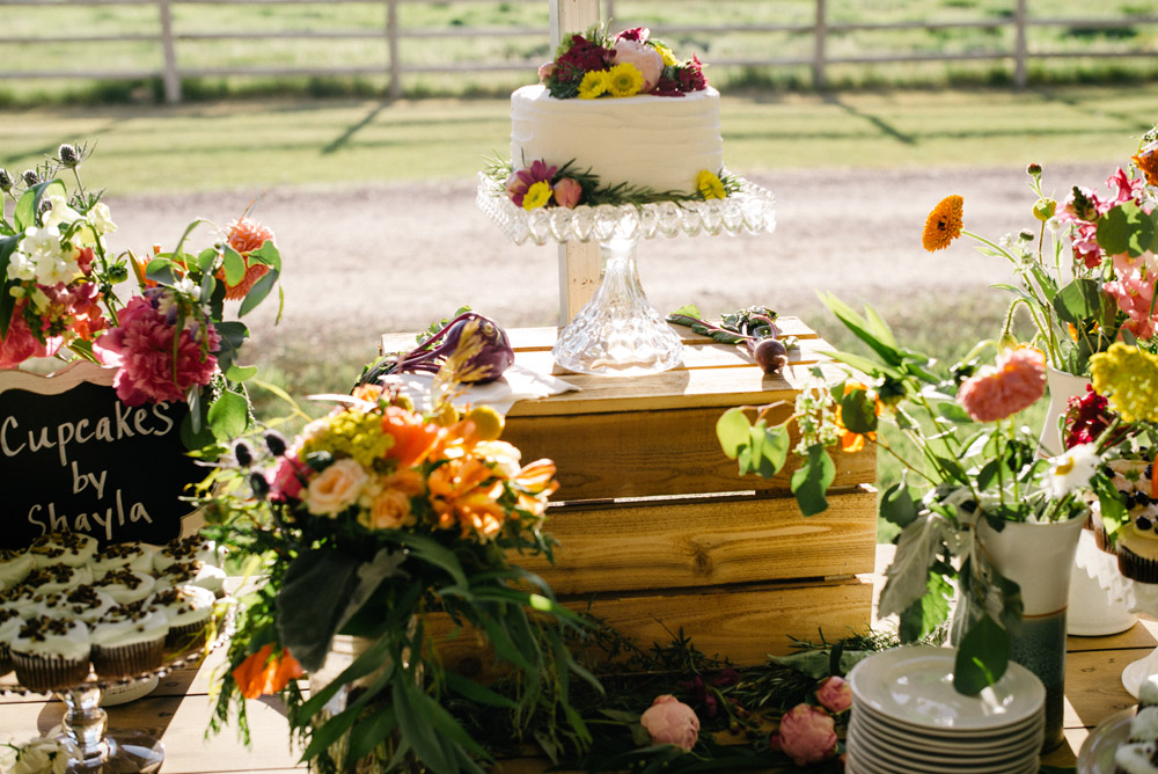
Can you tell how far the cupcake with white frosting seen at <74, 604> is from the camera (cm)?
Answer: 152
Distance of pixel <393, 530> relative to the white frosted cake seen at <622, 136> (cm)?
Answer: 47
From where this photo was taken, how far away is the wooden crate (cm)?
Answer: 171
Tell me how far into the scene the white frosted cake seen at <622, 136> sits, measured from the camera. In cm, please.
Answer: 168
